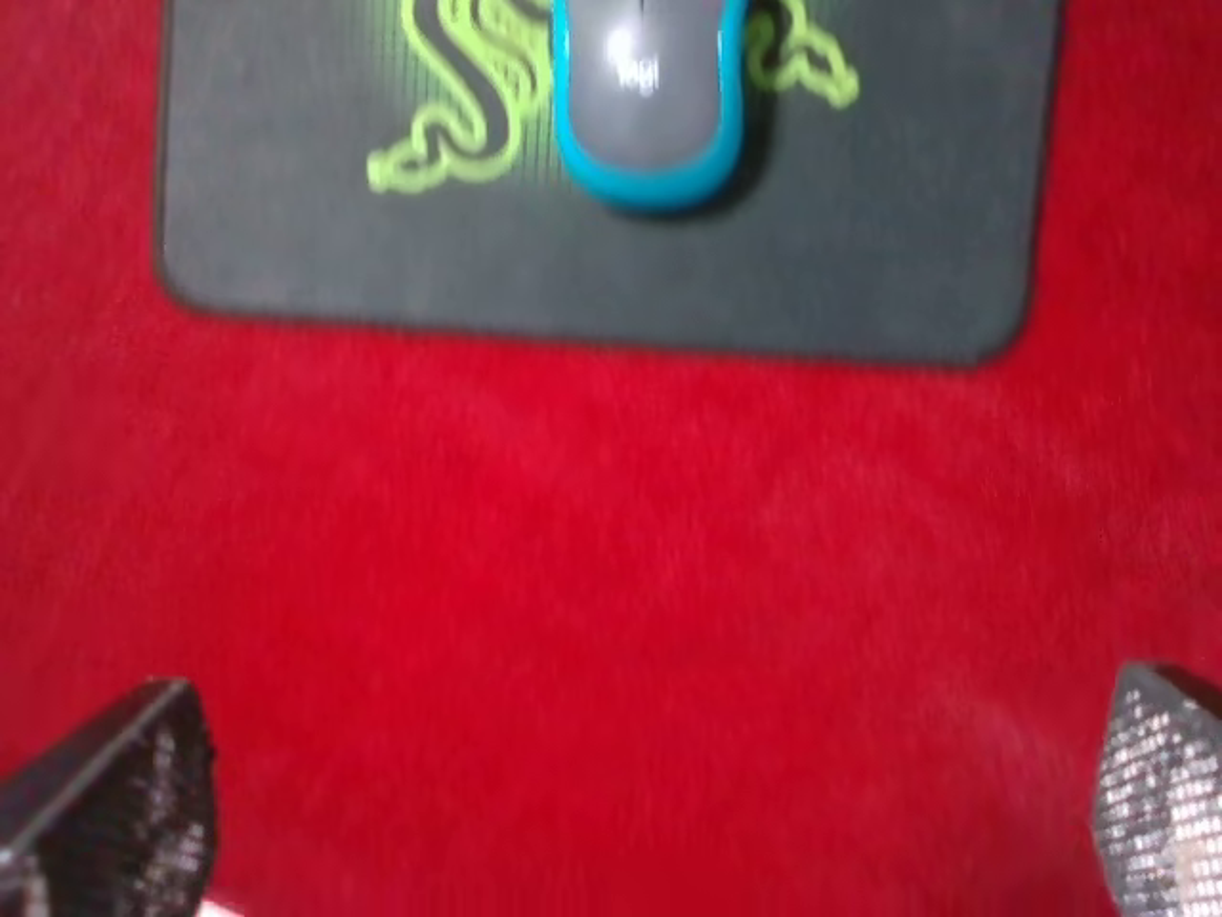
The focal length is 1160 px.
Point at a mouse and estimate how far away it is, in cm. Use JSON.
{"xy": [646, 71], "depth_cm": 32.4}
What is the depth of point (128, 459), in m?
0.397
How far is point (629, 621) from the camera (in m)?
0.379
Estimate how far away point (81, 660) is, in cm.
40.6
